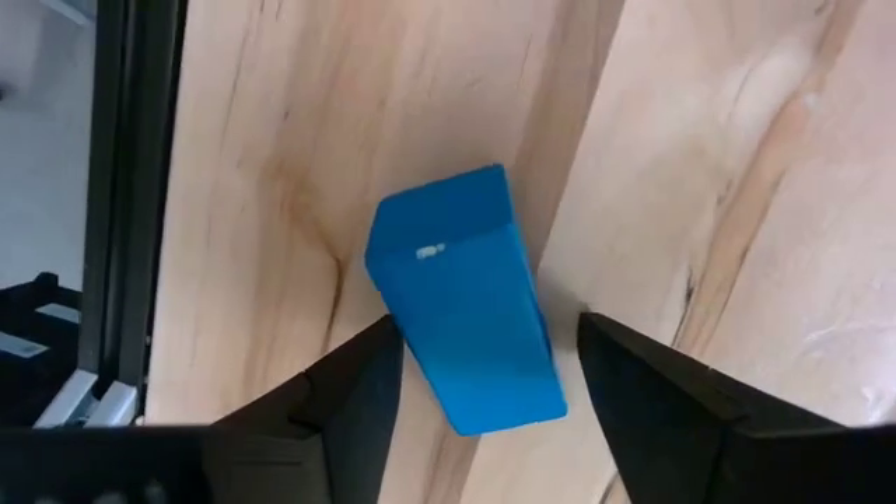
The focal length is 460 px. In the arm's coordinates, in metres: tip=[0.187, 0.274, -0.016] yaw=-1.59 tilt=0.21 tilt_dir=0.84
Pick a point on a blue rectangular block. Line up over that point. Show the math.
Blue rectangular block: at (469, 325)
Going straight down, the gripper lands at: (501, 330)
Offset right in the picture: about -0.004 m
Offset up in the picture: about 0.010 m
Picture right, in the arm's axes = (cos(yaw), sin(yaw)) = (cos(-1.59), sin(-1.59)) = (-0.019, -1.000)
Picture up, in the arm's axes = (-sin(yaw), cos(yaw)) = (1.000, -0.019)
Move = offset right * picture right + offset up * picture up = -0.004 * (-0.019, -1.000) + 0.010 * (1.000, -0.019) = (0.010, 0.004) m
New position = tip + move = (0.187, 0.274) + (0.010, 0.004) = (0.197, 0.278) m
Length of the move = sqrt(0.010^2 + 0.004^2) = 0.011 m
Lined up already (within 0.02 m)? 0.011 < 0.02, so yes
